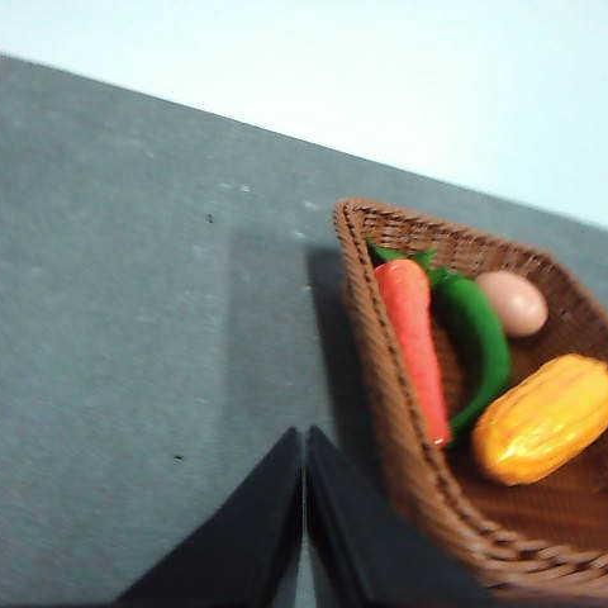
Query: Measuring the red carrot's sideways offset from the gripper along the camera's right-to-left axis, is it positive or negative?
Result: negative
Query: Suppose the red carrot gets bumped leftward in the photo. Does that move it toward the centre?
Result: yes
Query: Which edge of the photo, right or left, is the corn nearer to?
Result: right
